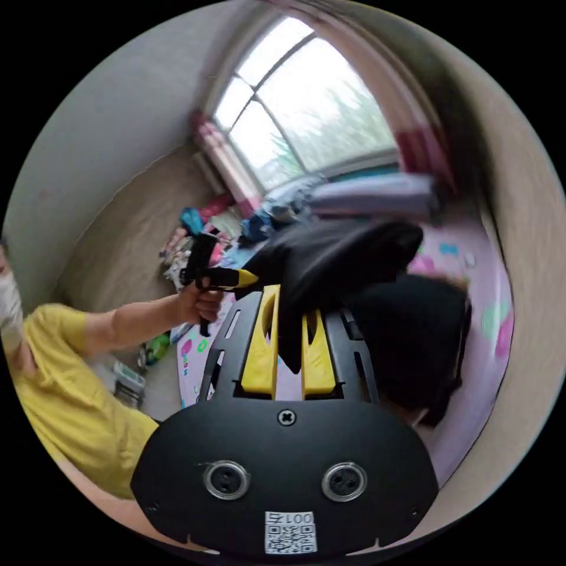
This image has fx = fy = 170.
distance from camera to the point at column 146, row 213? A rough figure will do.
236 cm
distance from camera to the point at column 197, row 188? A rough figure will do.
278 cm
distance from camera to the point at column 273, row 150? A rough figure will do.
212 cm
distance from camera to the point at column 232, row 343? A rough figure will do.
8 cm
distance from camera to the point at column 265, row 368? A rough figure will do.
7 cm
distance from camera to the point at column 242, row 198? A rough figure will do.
265 cm
